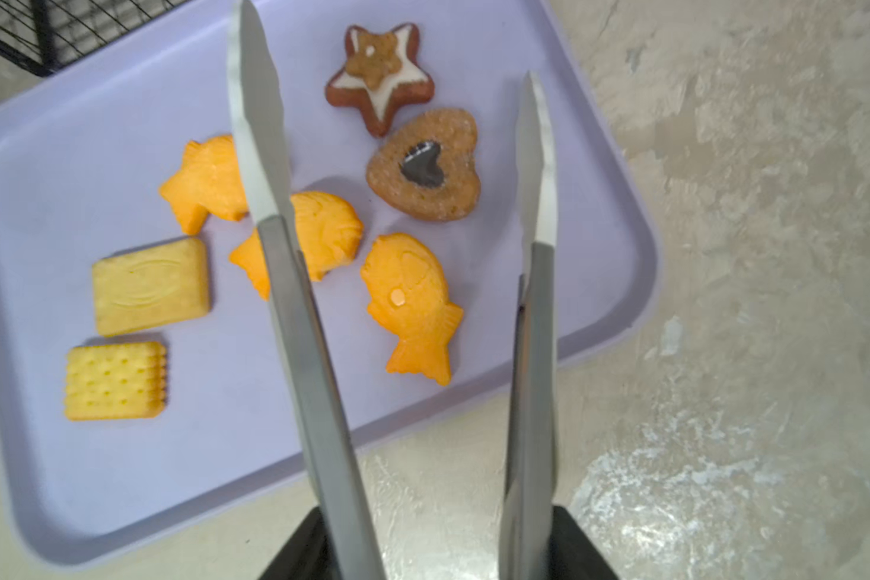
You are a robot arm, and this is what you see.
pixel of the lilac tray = (60,202)
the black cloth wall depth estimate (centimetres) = Not in frame
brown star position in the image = (380,75)
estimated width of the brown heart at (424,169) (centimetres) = 4.9
